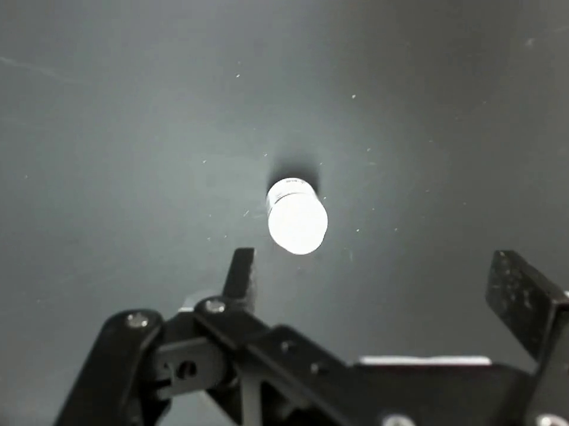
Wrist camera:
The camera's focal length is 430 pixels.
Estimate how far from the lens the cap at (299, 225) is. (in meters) Approximately 0.40 meters.
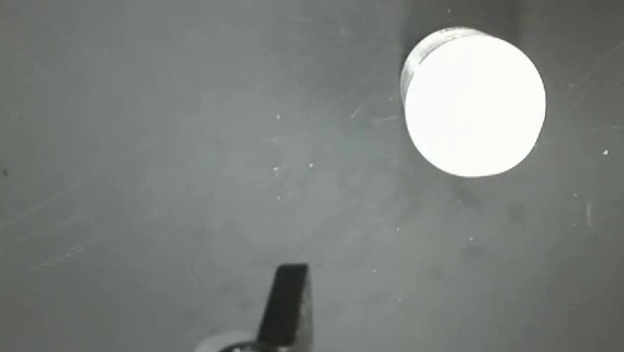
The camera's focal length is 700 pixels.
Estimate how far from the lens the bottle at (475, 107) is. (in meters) Approximately 0.27 meters.
